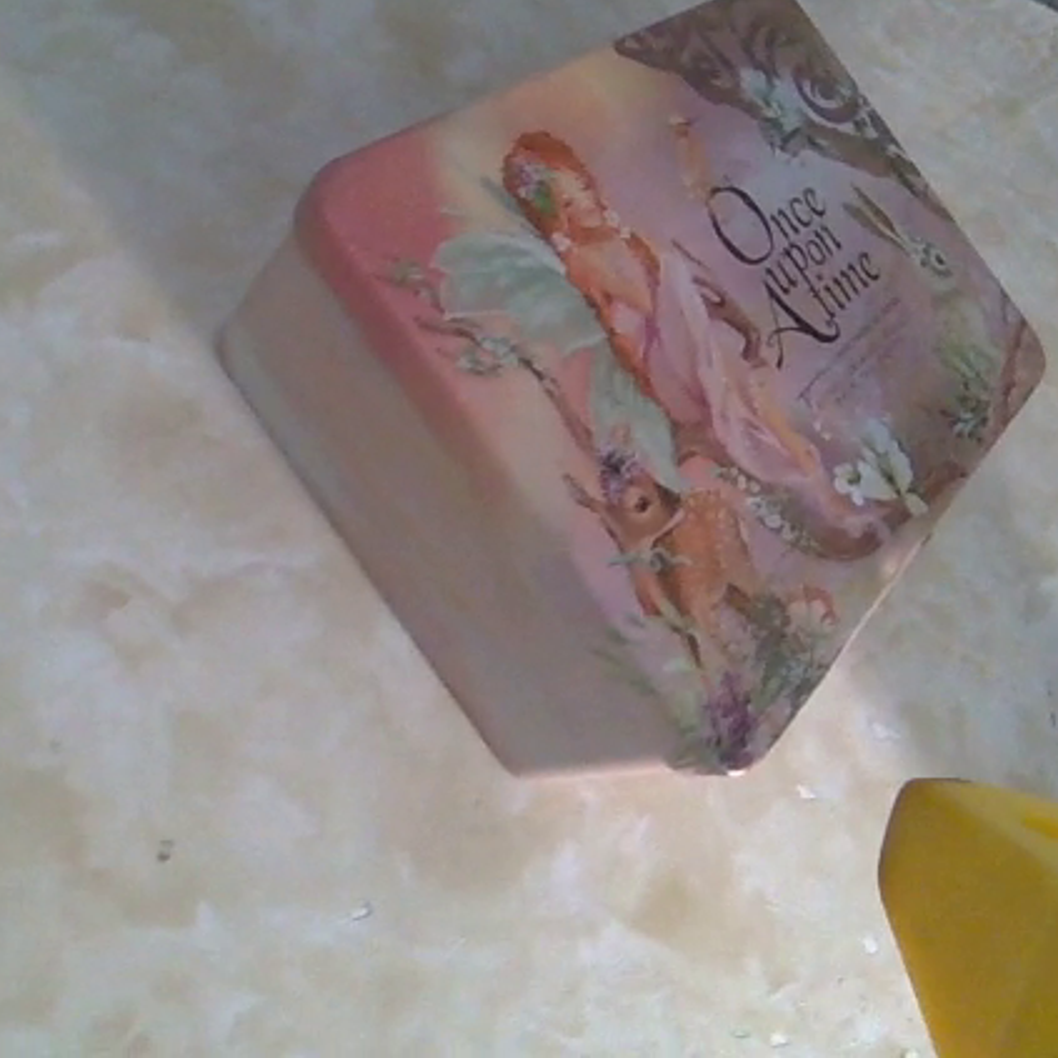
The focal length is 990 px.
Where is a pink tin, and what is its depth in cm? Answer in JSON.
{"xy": [604, 431], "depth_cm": 24.7}
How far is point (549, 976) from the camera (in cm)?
28.5
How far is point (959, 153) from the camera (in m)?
0.563
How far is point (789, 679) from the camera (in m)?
0.249
